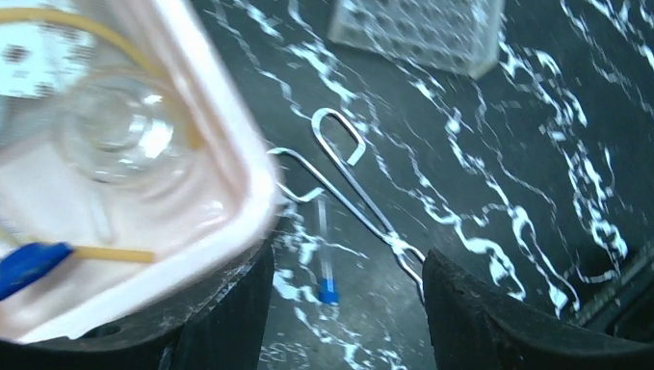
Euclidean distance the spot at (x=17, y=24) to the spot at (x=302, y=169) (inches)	8.4
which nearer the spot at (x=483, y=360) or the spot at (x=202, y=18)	spot at (x=483, y=360)
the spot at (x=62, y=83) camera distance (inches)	11.7
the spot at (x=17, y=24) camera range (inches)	11.6
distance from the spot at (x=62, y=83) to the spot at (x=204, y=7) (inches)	4.7
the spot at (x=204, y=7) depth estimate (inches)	13.4
